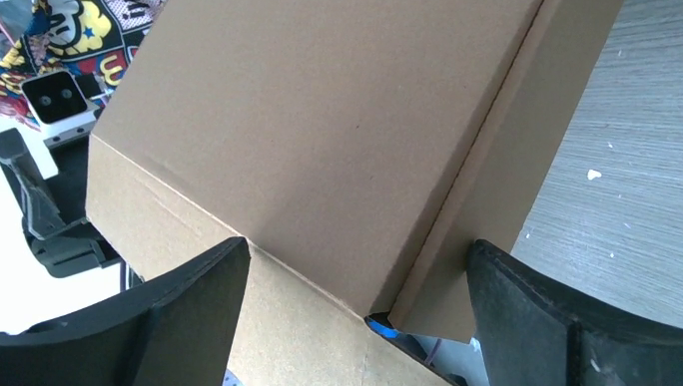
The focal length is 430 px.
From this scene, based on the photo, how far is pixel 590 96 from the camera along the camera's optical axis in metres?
0.23

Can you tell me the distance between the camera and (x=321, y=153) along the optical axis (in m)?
0.14

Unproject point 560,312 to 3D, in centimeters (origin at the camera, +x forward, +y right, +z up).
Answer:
(7.9, 4.1, -2.2)

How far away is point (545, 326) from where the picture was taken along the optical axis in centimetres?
8.2

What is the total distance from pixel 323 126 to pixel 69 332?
3.83 inches

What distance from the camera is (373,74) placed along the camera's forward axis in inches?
5.51

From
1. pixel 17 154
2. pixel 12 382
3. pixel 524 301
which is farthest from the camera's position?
pixel 17 154

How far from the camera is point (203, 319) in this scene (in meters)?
0.11

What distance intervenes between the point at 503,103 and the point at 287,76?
3.23 inches

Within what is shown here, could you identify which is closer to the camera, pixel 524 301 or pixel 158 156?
pixel 524 301

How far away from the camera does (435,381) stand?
0.10 meters

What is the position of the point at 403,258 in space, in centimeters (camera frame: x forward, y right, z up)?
(11.7, 1.7, -1.8)

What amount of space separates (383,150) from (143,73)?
0.597ft

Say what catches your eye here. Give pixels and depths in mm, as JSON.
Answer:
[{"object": "box", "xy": [343, 97], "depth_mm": 145}]

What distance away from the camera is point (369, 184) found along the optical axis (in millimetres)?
128

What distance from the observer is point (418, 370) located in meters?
0.10

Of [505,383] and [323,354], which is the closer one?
[505,383]

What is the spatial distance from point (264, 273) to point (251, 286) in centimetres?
1.2
